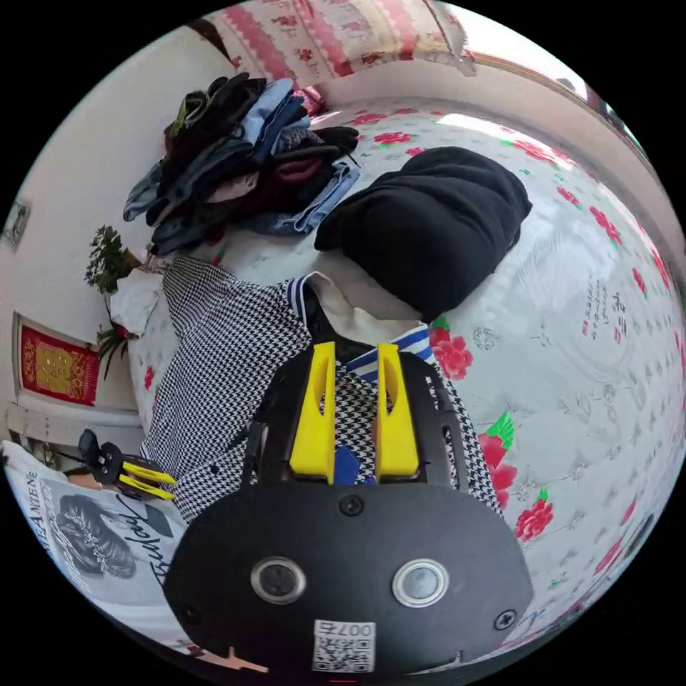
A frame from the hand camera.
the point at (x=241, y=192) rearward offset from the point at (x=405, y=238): 0.096 m
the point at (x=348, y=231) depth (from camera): 0.285 m
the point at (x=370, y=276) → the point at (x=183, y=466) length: 0.565 m
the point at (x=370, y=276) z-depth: 0.329 m
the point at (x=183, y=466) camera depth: 0.324 m
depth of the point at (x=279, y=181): 0.332 m
